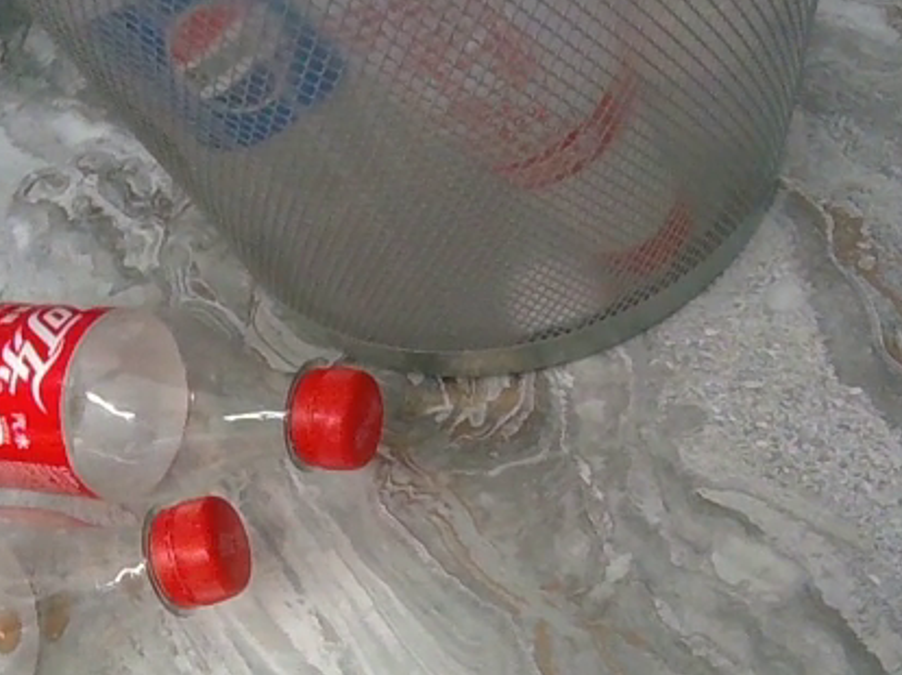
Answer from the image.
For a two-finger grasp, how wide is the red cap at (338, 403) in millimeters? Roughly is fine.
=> 27 mm
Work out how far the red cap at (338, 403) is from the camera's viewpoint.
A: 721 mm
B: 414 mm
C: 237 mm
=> C
